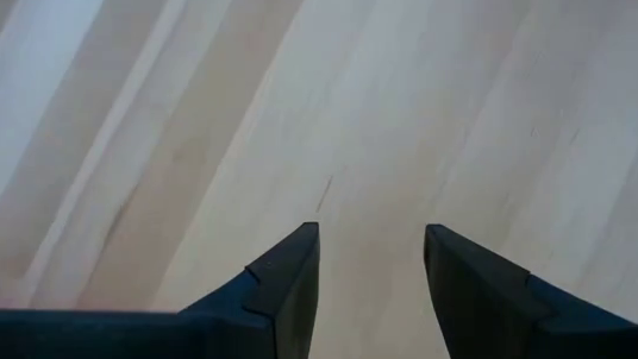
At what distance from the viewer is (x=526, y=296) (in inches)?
2.50

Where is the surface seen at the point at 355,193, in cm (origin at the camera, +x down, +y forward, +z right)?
(0.9, 25.0, 2.4)

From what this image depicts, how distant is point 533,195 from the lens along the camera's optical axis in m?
0.23

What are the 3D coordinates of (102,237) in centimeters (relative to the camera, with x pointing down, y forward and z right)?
(4.0, 27.1, -15.1)

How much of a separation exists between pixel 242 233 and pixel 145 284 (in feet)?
0.25

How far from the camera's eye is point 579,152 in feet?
0.77

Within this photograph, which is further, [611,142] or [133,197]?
[133,197]

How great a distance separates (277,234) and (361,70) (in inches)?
4.81

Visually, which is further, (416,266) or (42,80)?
(42,80)

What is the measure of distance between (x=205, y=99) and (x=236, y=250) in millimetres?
107

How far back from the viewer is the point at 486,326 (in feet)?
0.22

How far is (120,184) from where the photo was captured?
0.27 m

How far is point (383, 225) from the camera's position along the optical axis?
0.24 metres

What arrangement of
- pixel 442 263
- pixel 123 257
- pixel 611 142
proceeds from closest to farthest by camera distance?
pixel 442 263, pixel 611 142, pixel 123 257

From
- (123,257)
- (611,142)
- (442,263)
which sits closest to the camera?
(442,263)

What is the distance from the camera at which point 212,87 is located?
270 mm

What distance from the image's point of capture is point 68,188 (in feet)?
0.91

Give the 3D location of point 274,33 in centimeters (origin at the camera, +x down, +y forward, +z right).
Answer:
(-10.2, 26.8, -3.1)

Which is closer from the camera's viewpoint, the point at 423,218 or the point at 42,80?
the point at 423,218

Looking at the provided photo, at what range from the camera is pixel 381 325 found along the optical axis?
0.24m

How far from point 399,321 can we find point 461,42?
0.603 feet

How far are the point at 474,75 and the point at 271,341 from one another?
0.23 m

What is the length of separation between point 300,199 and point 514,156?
0.453ft
